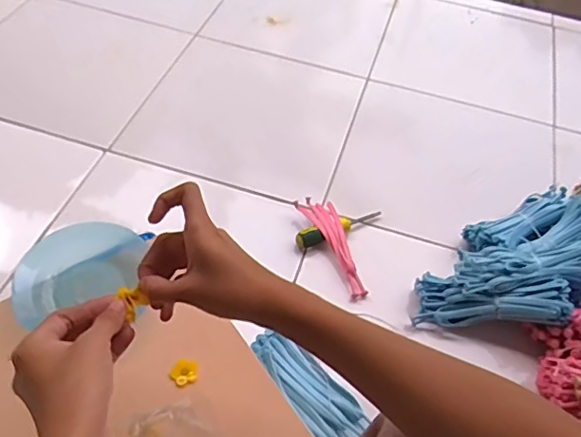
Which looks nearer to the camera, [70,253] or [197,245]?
[197,245]

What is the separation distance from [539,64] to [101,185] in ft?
3.37

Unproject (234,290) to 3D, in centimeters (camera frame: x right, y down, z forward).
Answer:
(-3.7, 4.8, 37.2)

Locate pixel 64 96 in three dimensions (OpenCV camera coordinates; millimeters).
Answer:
(-463, -249, 1129)

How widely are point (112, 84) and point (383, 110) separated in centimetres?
65.0

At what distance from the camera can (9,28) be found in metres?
1.14

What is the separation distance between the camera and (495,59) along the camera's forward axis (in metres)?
1.34

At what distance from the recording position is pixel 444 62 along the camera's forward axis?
1417mm

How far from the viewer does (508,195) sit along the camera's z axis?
1.25 m

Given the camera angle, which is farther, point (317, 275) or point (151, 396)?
point (317, 275)

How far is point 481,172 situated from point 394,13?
0.48 m

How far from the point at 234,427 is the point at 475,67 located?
1.17 meters

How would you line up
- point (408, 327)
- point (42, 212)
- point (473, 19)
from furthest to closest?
point (473, 19) > point (42, 212) > point (408, 327)

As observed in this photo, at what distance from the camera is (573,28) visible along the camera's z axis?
1301 millimetres

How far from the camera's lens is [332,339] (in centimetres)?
35.1

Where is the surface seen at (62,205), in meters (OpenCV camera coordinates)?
(-0.368, -0.021, 0.890)

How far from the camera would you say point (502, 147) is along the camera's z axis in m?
1.16

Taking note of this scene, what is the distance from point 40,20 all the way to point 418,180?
3.168 feet

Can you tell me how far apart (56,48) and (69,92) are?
0.10 meters

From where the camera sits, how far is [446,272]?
0.84 metres

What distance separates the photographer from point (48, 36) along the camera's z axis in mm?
1151

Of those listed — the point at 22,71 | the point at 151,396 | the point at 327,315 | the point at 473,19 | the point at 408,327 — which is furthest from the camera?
the point at 473,19

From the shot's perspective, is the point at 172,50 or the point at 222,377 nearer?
the point at 222,377
